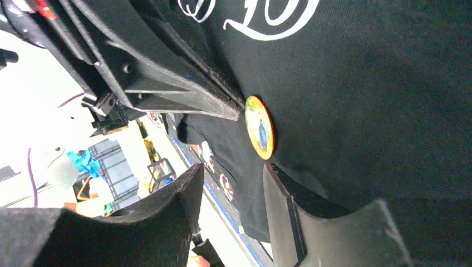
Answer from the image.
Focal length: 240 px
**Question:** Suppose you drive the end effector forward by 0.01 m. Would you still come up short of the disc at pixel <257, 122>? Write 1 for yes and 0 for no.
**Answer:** 1

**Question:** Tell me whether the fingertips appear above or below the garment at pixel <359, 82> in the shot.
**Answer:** In the shot, the fingertips are below the garment at pixel <359, 82>.

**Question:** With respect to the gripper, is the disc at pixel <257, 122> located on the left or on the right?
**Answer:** Should be right.

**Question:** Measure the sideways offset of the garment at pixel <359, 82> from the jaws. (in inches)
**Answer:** 1.9 in right.

